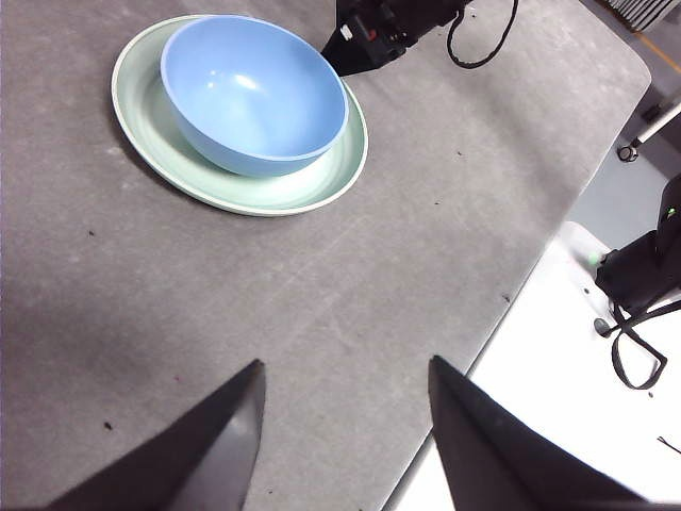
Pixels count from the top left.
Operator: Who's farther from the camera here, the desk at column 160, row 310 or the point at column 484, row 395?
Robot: The desk at column 160, row 310 is further.
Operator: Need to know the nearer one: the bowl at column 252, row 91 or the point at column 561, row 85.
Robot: The bowl at column 252, row 91 is the nearer one.
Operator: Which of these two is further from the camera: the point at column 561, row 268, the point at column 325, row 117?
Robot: That would be the point at column 561, row 268.
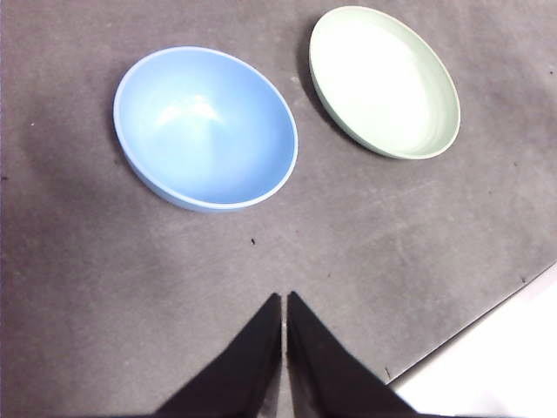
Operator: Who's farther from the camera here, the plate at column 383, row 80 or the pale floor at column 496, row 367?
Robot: The plate is further.
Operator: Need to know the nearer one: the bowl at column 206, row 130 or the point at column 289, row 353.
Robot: The point at column 289, row 353 is the nearer one.
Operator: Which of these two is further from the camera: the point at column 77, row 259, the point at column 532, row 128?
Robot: That would be the point at column 532, row 128.
